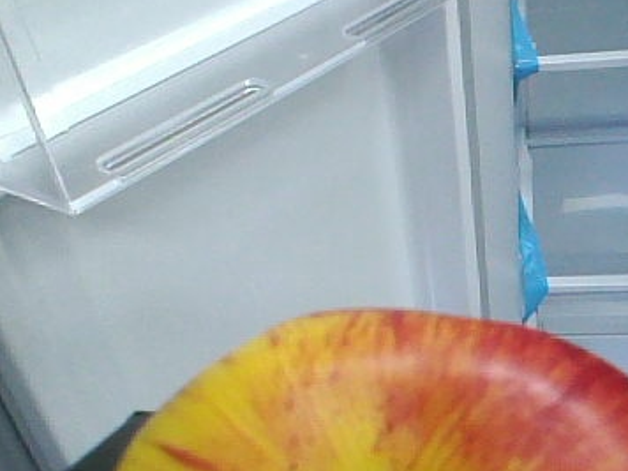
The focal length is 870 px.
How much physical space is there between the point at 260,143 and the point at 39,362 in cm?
16.4

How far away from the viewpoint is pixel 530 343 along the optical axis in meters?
0.089

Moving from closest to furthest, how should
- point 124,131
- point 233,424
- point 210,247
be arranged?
point 233,424
point 124,131
point 210,247

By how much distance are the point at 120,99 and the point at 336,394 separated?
12.23 inches

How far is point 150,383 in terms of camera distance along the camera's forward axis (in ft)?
1.466

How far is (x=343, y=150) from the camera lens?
0.539 m

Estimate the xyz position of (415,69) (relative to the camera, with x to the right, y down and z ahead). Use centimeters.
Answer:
(6.4, -10.4, 54.7)

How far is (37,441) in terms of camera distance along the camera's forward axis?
0.384 m

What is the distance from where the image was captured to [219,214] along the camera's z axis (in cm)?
46.5

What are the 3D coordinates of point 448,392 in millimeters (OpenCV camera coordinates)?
(13, 16, 85)

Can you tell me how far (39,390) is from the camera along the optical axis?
38.4cm

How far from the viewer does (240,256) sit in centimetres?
48.5

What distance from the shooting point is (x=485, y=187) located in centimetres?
61.6

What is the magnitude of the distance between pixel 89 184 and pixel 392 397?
25.6cm

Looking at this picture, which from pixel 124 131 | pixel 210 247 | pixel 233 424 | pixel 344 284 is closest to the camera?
pixel 233 424

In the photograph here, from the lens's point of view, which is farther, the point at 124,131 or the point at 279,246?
the point at 279,246

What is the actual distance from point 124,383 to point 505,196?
34.1 centimetres

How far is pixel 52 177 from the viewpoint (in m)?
0.324

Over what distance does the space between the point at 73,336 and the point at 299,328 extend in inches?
12.73

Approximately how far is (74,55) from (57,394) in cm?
14.6

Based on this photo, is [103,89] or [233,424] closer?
[233,424]

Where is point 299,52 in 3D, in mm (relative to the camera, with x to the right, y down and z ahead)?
(-6, -80, 386)
